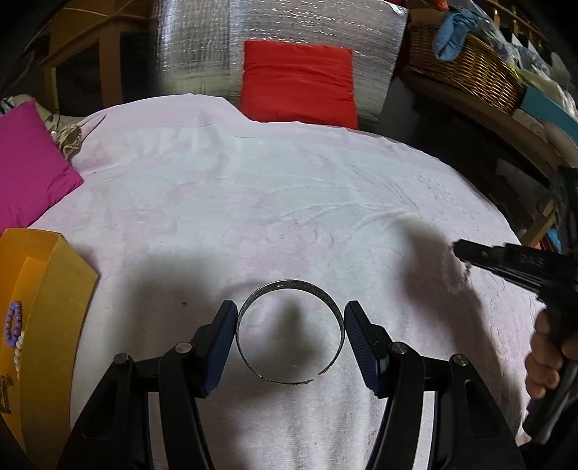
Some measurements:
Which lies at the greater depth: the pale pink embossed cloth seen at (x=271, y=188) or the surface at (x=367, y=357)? the pale pink embossed cloth seen at (x=271, y=188)
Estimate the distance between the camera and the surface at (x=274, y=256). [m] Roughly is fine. 0.20 m
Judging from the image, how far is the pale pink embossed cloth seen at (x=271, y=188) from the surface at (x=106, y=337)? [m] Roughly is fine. 0.24 m
